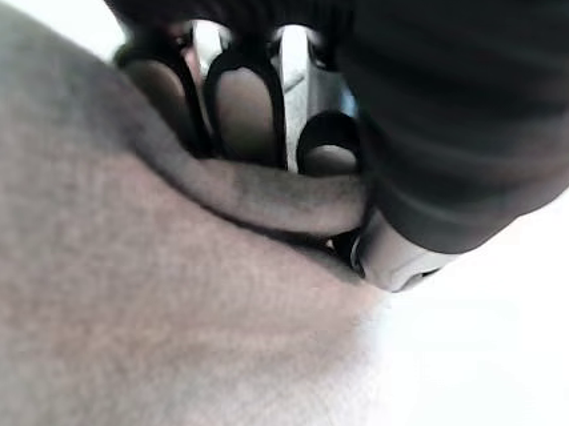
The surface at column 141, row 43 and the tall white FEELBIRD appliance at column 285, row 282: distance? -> not in view
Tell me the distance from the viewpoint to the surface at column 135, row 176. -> approximately 3.5 in
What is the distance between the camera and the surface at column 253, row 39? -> approximately 3.2 in
